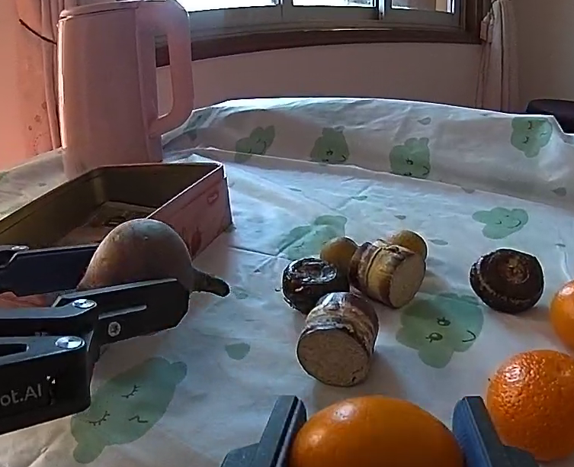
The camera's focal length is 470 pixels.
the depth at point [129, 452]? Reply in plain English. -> Its depth is about 173 millimeters.
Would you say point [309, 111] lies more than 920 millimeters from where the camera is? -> no
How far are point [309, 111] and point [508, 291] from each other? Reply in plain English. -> Close to 357 millimeters.
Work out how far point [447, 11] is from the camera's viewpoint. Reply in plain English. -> 2093 millimeters from the camera.
